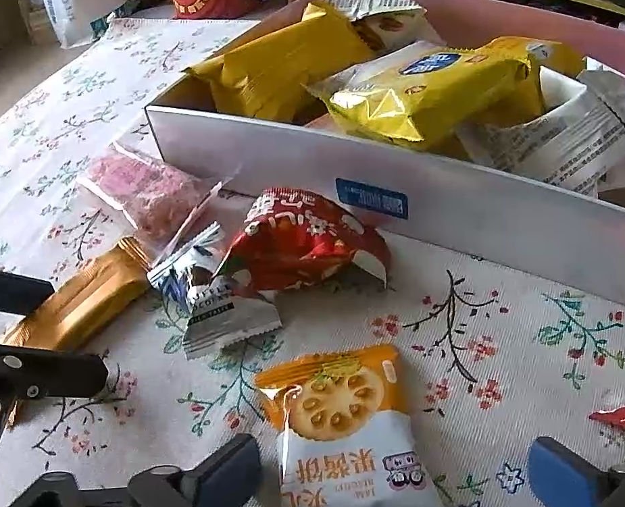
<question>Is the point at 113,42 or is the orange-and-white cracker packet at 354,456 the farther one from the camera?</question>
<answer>the point at 113,42</answer>
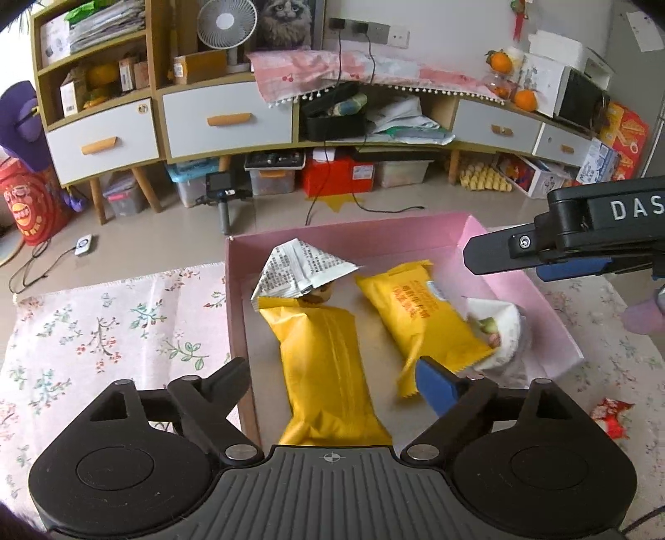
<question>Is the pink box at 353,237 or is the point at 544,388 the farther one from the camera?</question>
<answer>the pink box at 353,237</answer>
